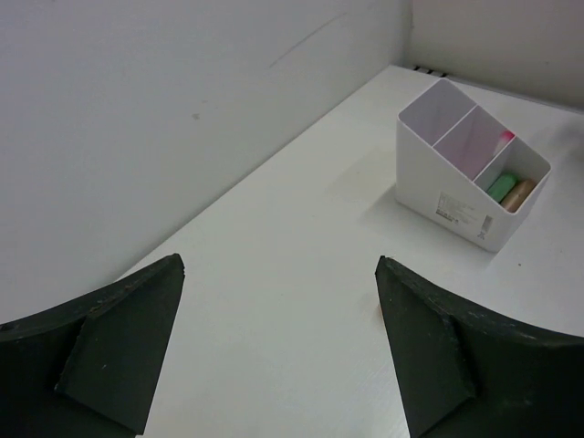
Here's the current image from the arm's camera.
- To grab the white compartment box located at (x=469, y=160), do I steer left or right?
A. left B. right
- B
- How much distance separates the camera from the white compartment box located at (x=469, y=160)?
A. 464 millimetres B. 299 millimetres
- A
